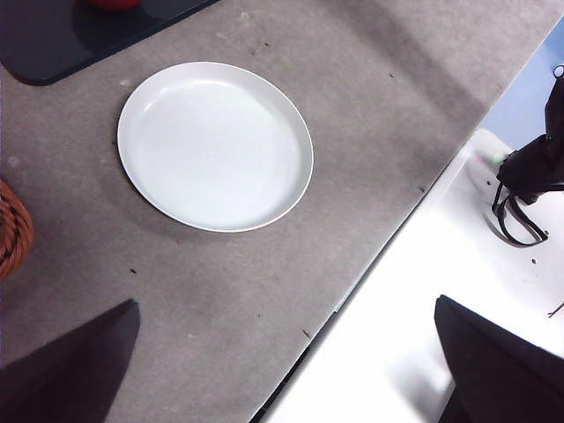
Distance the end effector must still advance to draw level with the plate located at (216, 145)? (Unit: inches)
11.6 in
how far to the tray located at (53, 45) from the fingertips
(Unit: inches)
15.6 in
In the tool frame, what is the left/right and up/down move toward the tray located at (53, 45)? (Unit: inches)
Left 8.9 in, up 3.4 in
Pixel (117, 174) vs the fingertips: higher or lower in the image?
Higher
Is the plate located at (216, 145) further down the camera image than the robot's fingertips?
No
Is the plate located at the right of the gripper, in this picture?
No
